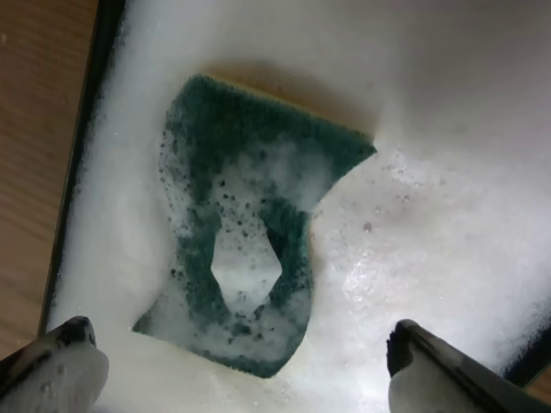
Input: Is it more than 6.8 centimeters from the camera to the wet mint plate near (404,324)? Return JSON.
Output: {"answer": null}
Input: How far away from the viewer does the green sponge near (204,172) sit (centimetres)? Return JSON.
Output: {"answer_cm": 13.3}
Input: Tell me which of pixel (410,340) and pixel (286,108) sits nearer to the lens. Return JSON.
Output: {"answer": "pixel (410,340)"}
